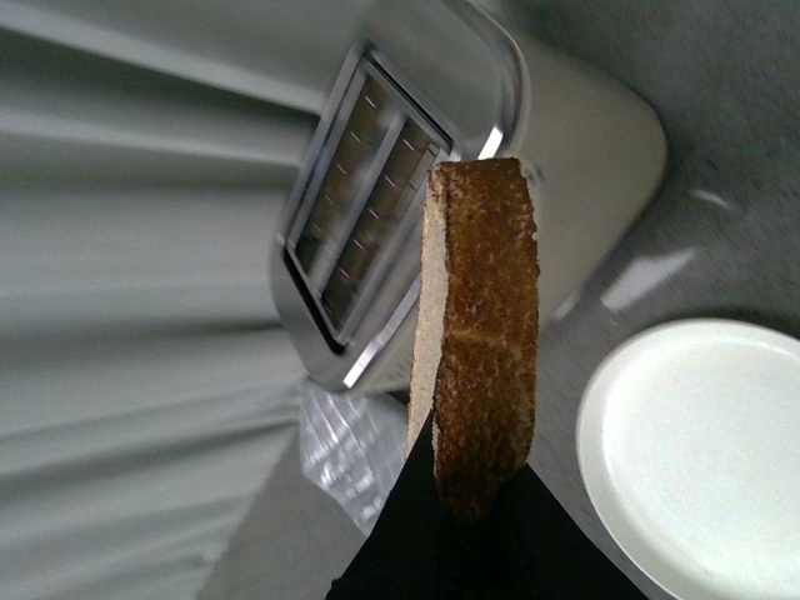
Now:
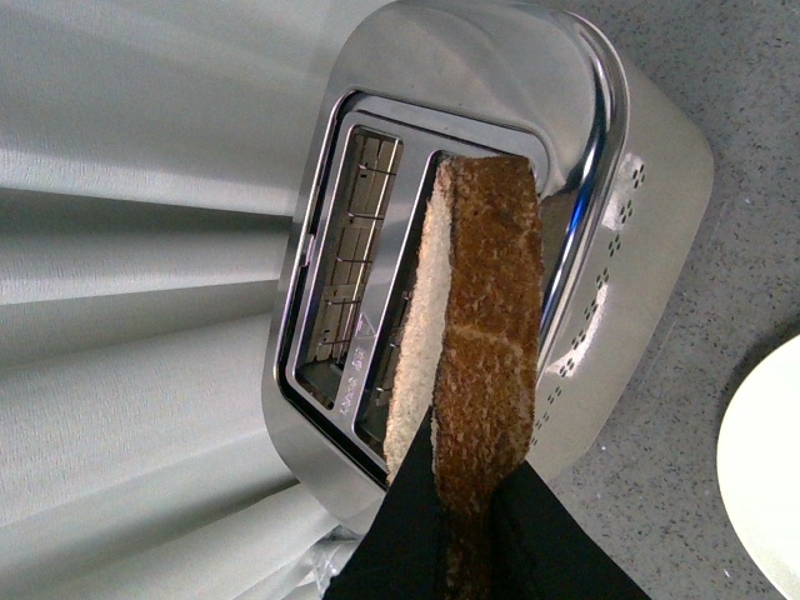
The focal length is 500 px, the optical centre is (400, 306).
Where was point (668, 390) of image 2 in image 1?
[577, 334]
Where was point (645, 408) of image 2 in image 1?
[558, 342]
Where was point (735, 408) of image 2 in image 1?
[609, 359]
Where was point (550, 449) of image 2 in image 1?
hidden
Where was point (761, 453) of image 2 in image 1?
[619, 396]
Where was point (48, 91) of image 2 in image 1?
out of view
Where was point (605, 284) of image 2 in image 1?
hidden
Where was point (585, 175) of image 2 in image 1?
hidden
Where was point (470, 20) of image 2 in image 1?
[448, 21]
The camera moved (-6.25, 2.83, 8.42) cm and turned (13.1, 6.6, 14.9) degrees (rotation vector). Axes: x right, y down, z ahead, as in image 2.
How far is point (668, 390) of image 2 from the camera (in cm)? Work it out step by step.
In image 1: (577, 334)
Lens distortion: small
Without the rotation = (577, 334) rotated by (-13.1, -6.6, -14.9) degrees = (535, 408)
Parallax in x = 535 − 668 = -133 px
Pixels from centre = 535 − 400 = 135 px
Depth = (focal length × move right − pixels from centre × move ahead) ÷ parallax = (500 × (-6.25) − 135 × 8.42) ÷ (-133) = (-3125 − 1136.7) ÷ (-133) = -4261.7 ÷ (-133) = 32.0 cm
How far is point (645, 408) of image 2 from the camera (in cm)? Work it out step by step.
In image 1: (558, 342)
Lens distortion: small
Without the rotation = (558, 342) rotated by (-13.1, -6.6, -14.9) degrees = (520, 421)
Parallax in x = 520 − 645 = -125 px
Pixels from centre = 520 − 400 = 120 px
Depth = (focal length × move right − pixels from centre × move ahead) ÷ parallax = (500 × (-6.25) − 120 × 8.42) ÷ (-125) = (-3125 − 1010.4) ÷ (-125) = -4135.4 ÷ (-125) = 33.1 cm
